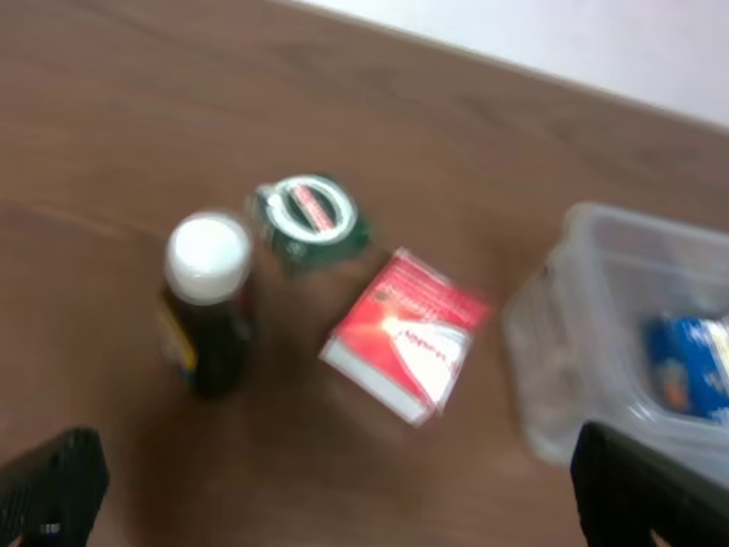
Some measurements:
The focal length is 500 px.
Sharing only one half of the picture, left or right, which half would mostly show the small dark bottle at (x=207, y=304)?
left

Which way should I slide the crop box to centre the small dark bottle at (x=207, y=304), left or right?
left

